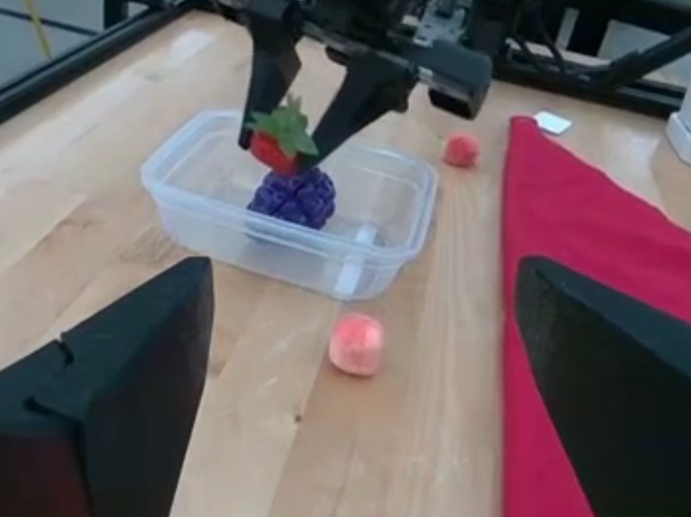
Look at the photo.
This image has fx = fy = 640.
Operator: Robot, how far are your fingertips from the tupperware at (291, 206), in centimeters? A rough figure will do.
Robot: roughly 29 cm
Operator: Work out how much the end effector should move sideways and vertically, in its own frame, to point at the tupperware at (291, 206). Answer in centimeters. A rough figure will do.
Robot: left 2 cm, down 9 cm
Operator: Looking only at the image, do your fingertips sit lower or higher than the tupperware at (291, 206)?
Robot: lower
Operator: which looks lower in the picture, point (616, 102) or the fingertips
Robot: the fingertips
